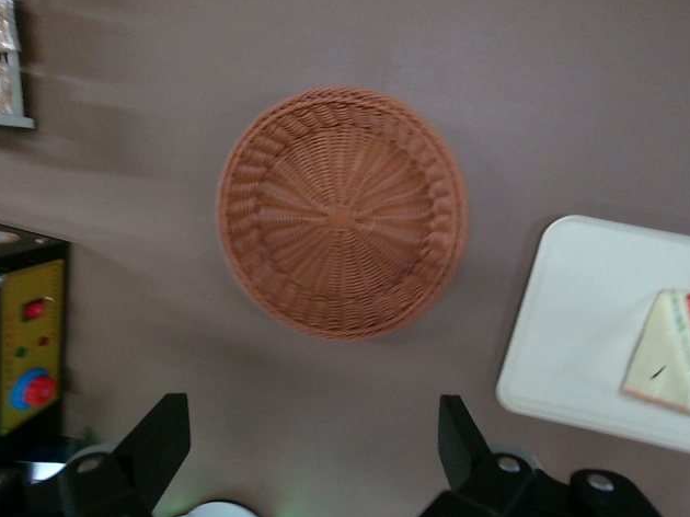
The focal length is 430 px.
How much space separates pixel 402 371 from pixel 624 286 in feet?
0.975

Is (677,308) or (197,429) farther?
(197,429)

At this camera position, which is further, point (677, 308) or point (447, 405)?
point (677, 308)

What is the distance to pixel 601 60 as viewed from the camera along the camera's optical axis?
1.535 feet

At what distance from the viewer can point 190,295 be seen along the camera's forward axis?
1.976 feet

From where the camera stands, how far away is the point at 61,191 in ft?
1.956

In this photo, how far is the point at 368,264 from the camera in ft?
1.781

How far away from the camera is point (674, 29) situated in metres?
0.452

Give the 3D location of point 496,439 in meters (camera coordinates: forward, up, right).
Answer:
(0.581, -0.251, 0.210)

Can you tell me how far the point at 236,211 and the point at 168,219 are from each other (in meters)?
0.123

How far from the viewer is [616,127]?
0.479 meters

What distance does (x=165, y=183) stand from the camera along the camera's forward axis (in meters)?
0.572

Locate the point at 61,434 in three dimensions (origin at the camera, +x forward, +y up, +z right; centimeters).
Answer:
(68.6, -28.6, -46.0)

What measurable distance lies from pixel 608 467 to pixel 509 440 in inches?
5.28

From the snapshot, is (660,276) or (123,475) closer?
(123,475)

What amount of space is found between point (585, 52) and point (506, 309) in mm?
309

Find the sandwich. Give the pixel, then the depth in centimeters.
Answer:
(666, 352), 52.0 centimeters

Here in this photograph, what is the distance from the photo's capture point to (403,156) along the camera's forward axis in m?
0.509
